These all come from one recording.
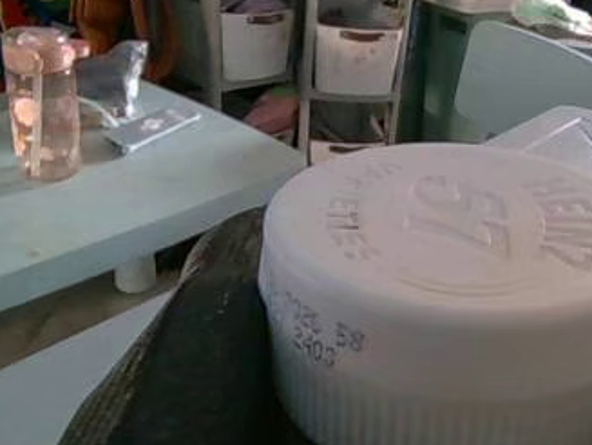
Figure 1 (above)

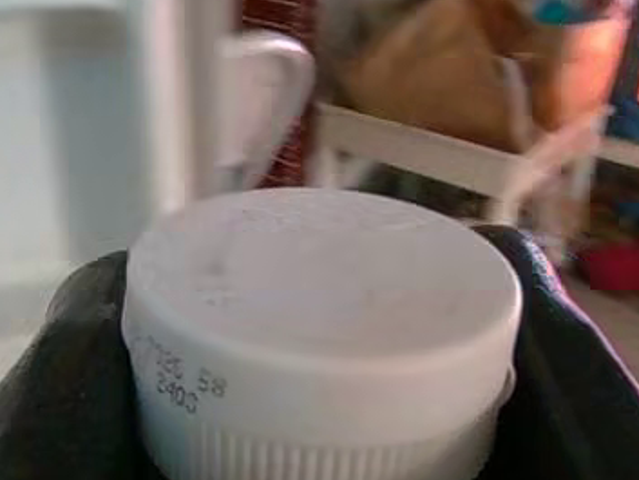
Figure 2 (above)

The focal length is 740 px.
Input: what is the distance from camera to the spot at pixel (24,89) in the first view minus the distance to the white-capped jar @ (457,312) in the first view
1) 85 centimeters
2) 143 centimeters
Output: 1) 85 centimeters
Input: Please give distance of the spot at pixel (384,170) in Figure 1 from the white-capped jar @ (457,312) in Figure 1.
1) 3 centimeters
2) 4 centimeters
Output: 1) 3 centimeters
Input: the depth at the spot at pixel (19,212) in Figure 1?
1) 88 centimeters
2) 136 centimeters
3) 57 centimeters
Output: 1) 88 centimeters
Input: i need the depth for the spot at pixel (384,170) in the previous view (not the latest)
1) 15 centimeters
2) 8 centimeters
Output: 2) 8 centimeters
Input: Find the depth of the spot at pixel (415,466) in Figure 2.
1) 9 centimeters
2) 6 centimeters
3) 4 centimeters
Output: 2) 6 centimeters
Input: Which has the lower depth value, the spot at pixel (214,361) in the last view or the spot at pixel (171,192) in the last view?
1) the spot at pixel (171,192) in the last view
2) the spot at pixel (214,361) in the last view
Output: 2) the spot at pixel (214,361) in the last view
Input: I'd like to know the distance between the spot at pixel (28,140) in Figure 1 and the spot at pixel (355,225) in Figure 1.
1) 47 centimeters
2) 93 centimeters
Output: 2) 93 centimeters
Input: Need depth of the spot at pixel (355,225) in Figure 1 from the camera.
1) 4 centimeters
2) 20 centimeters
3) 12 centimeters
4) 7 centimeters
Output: 4) 7 centimeters
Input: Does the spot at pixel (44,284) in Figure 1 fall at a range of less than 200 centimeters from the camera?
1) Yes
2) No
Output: 1) Yes
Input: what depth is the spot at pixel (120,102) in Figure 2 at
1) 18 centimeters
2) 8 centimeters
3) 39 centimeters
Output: 3) 39 centimeters
